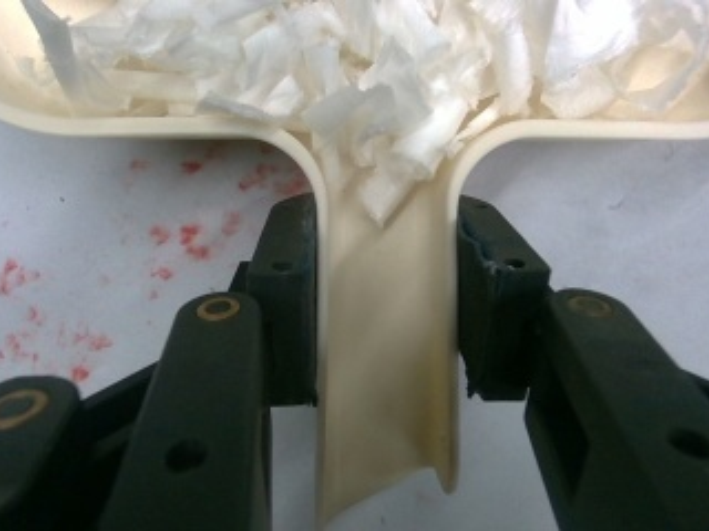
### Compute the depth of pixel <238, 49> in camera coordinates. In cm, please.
It's about 9.4 centimetres away.

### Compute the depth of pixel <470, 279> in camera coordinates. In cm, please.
It's about 8.7 centimetres away.

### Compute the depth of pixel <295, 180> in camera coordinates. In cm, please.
It's about 10.3 centimetres away.

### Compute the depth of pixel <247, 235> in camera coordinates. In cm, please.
It's about 11.1 centimetres away.

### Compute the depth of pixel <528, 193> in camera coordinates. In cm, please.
It's about 11.2 centimetres away.

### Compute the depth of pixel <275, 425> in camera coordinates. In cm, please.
It's about 11.8 centimetres away.

